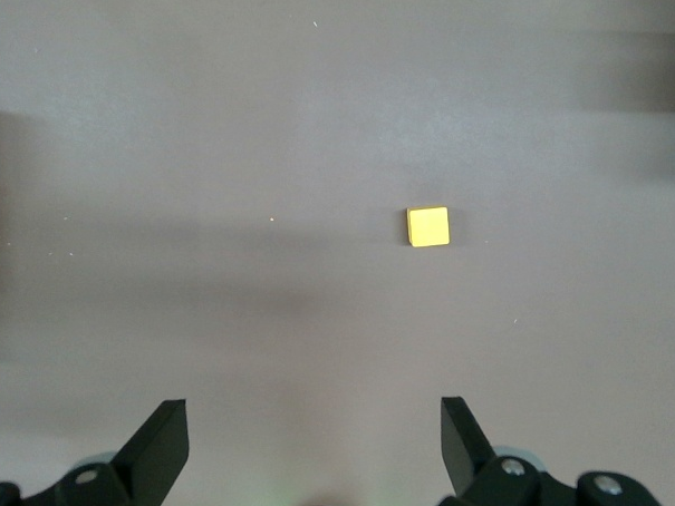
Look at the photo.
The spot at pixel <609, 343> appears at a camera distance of 63 centimeters.
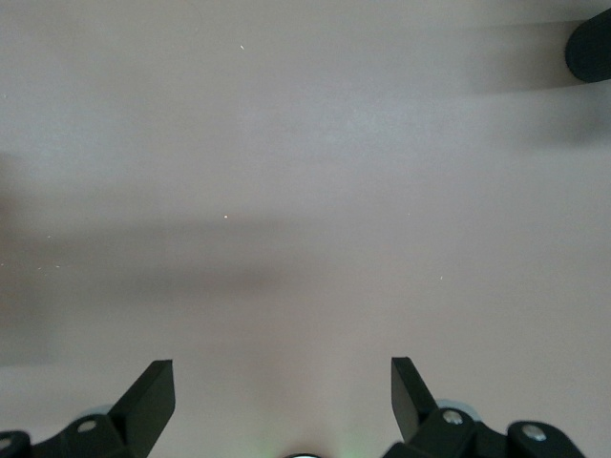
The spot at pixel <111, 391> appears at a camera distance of 69 centimeters.
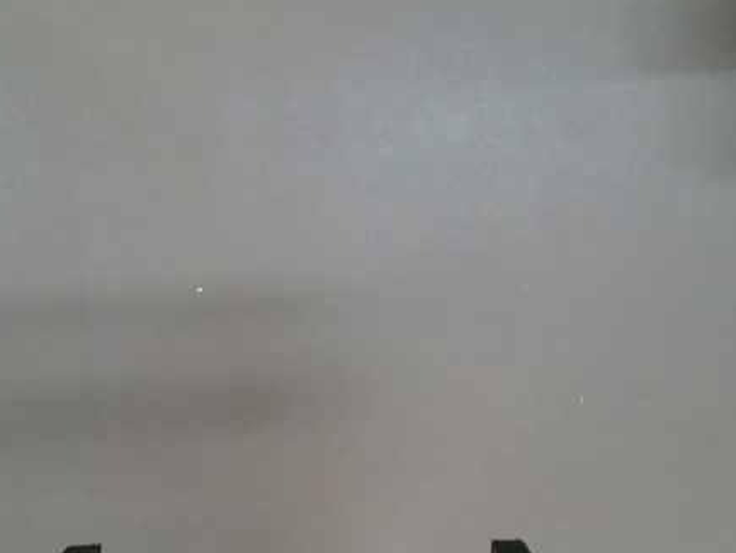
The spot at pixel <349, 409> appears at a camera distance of 64 centimeters.
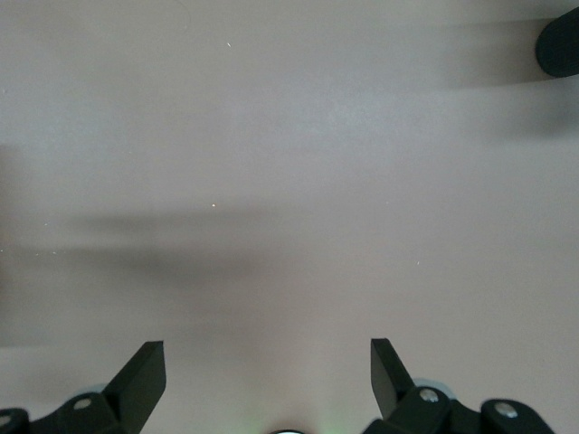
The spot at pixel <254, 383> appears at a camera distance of 69 centimeters.
